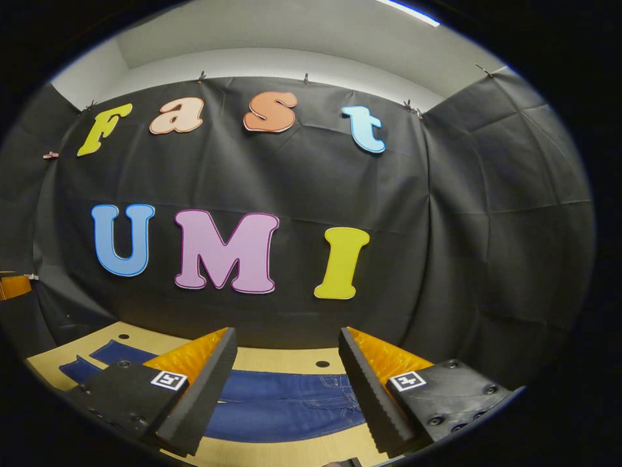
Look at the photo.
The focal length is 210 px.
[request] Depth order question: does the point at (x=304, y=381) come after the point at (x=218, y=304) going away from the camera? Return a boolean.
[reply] false
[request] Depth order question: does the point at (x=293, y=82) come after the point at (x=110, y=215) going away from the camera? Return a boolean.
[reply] true
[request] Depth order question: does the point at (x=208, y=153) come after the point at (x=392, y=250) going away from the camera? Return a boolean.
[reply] false
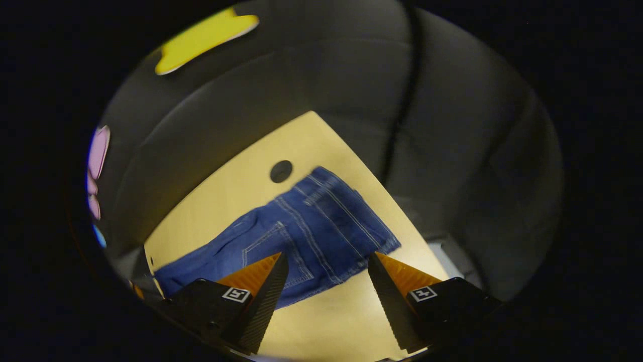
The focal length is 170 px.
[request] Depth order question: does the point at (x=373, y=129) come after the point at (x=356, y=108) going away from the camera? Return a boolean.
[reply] true
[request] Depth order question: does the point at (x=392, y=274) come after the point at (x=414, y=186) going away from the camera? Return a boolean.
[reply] false
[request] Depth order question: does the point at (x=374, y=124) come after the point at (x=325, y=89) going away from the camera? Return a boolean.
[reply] true
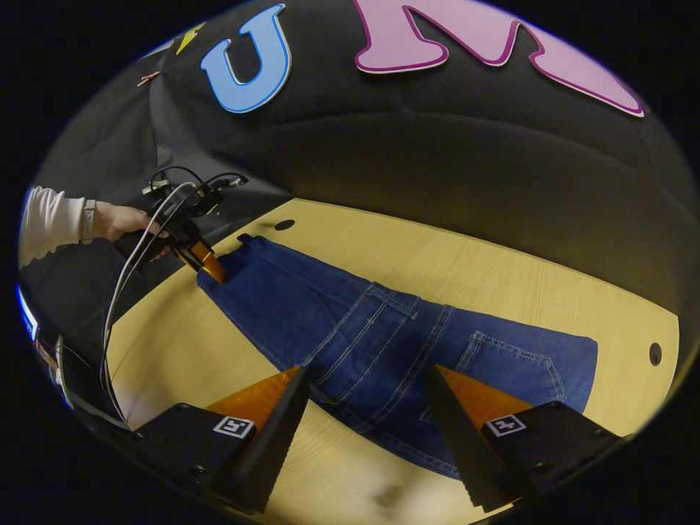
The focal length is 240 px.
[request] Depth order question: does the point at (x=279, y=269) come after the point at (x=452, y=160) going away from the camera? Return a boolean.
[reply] true
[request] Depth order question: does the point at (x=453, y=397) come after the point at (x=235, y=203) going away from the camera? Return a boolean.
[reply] false
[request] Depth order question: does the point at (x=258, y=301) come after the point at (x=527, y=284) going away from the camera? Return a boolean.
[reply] true
